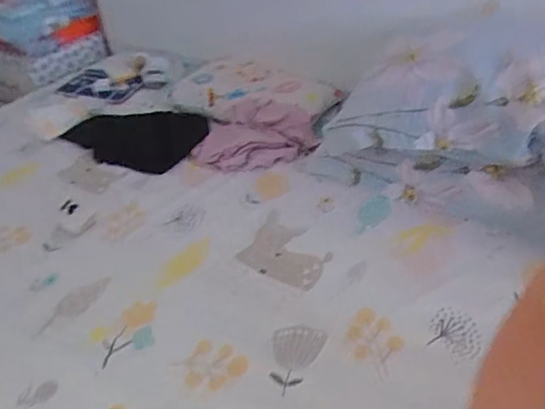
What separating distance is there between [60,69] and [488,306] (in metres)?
1.43

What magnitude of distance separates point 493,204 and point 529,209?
0.06m

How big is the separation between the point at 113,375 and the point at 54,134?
74.5 cm

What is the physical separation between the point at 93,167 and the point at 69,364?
1.860 ft

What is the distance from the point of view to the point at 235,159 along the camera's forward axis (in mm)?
1138

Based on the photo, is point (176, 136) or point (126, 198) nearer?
point (126, 198)

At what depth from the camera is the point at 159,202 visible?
3.521 ft

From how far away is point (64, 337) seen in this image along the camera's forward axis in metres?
0.80

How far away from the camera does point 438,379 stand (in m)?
0.73

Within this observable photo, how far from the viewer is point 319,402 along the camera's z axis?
70.5cm

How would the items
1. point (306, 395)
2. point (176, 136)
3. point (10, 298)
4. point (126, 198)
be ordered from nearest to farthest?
point (306, 395) → point (10, 298) → point (126, 198) → point (176, 136)

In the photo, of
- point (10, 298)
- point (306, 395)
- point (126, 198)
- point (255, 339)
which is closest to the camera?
point (306, 395)

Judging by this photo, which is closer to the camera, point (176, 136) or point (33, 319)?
point (33, 319)

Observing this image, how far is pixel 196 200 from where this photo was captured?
3.518ft

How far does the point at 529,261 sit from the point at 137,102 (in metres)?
1.06

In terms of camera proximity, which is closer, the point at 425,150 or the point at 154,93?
the point at 425,150

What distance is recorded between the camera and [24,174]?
1114 millimetres

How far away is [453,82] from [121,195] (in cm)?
73.3

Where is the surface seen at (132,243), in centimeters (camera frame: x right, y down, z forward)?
(-28.3, 7.9, 98.8)

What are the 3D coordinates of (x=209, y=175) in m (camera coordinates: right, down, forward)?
(-0.145, -0.067, 1.135)

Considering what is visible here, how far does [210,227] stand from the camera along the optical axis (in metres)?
1.03

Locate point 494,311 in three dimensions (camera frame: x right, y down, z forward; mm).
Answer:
(364, 176, 807)

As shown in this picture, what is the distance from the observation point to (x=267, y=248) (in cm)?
94.3
